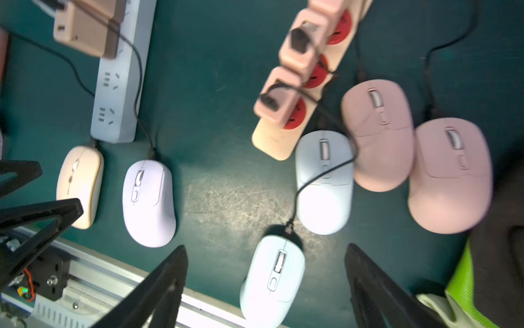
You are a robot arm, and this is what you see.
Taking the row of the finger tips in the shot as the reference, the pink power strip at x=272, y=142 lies above it.
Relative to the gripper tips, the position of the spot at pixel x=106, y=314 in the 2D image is lower.
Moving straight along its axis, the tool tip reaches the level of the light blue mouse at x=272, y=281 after 0.061 meters.
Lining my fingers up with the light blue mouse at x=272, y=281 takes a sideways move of 0.006 meters to the right.
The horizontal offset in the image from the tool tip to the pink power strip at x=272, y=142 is 0.006 meters to the right.
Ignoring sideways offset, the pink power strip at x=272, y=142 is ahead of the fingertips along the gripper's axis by 0.124 meters.
